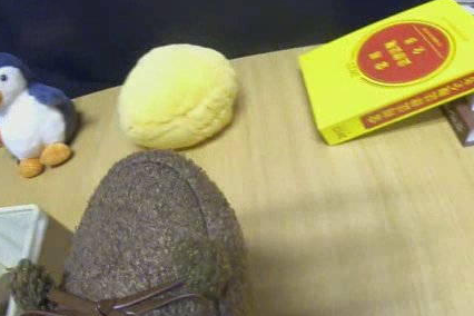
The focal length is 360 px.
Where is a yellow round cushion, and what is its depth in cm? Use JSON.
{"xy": [177, 96], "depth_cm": 43.0}
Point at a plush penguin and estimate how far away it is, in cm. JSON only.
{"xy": [22, 114], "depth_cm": 48.9}
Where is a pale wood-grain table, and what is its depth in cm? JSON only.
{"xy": [458, 245], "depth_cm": 32.5}
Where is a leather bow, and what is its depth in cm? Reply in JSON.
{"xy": [104, 312], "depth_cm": 11.4}
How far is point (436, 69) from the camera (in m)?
0.366
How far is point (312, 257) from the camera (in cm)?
36.6
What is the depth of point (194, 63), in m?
0.446
